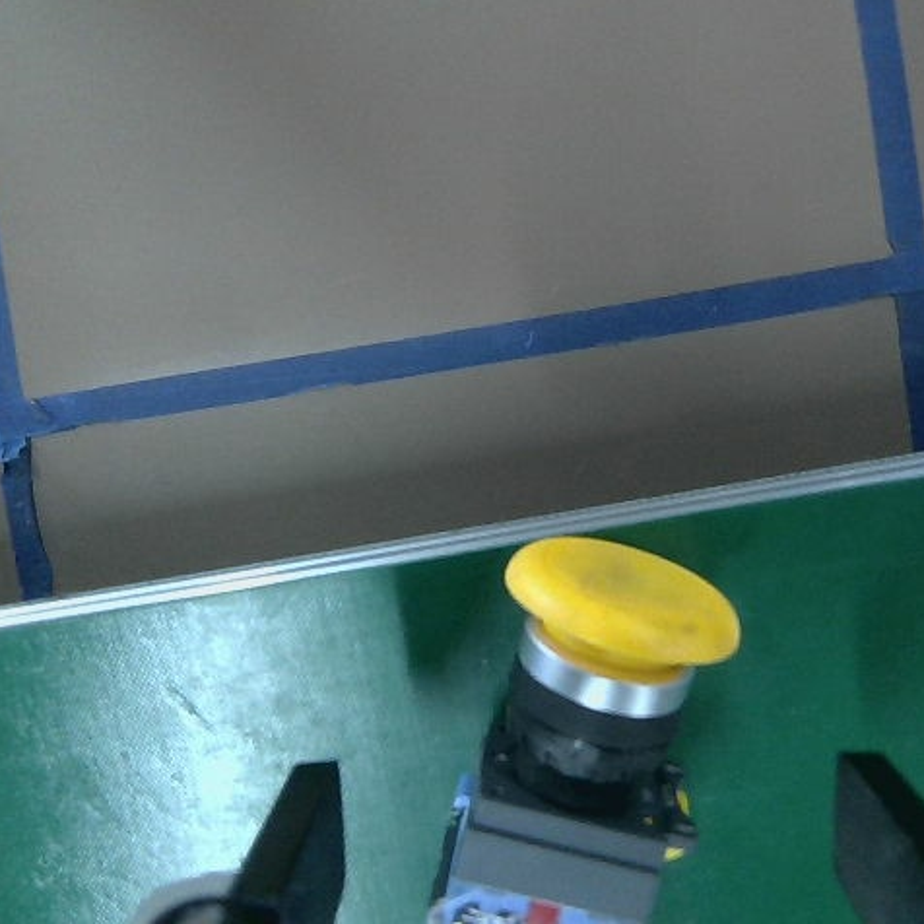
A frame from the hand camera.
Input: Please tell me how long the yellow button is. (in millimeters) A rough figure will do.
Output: About 42 millimeters
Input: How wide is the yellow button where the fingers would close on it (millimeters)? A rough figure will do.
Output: About 24 millimeters
